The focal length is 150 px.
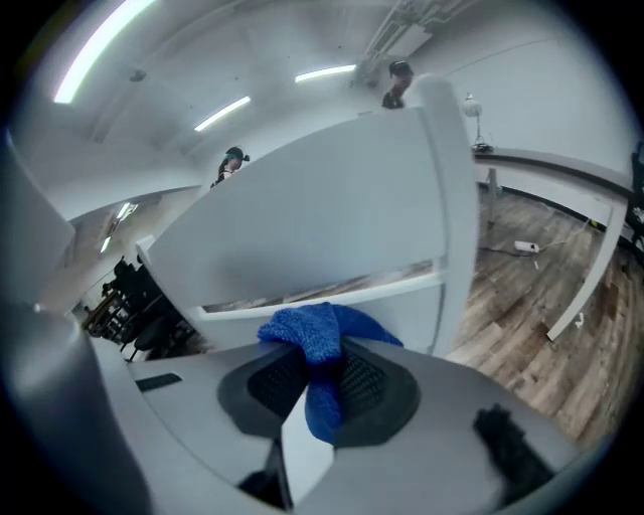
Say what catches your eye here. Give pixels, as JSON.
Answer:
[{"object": "blue cloth", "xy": [320, 342]}, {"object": "upright post", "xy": [454, 200]}]

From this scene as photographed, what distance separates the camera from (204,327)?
0.565 feet

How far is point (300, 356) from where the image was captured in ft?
0.261

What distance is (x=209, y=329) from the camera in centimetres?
17.2

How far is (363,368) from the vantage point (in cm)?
7.3

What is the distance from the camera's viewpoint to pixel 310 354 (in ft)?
0.248

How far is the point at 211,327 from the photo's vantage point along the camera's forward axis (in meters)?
0.169

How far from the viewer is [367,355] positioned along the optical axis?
74mm
